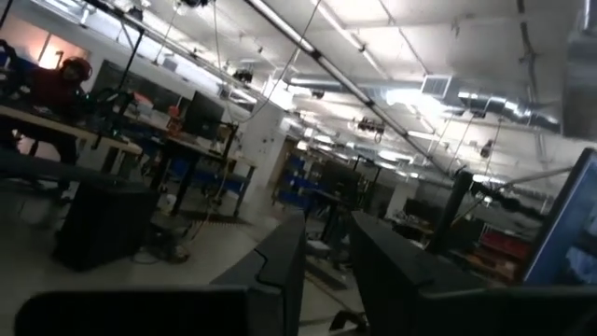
Would you say pixel [568, 55] lies more than 3m from where the camera is? Yes or no?
Answer:
No.
Depth estimate for pixel [58, 152], please.
Answer:
It's 2.62m away.
Of pixel [397, 201] and pixel [565, 237], which lies nearer to the camera?
Answer:
Pixel [565, 237], it seems.
Check which of pixel [209, 45] and pixel [533, 171] is farther from the camera.
Answer:
Pixel [209, 45], it's more distant.
What is the depth value of pixel [201, 52]?
Answer:
Estimated at 5.32m.
From pixel [533, 171], how far is pixel [397, 201]?
Answer:
About 2.04m.
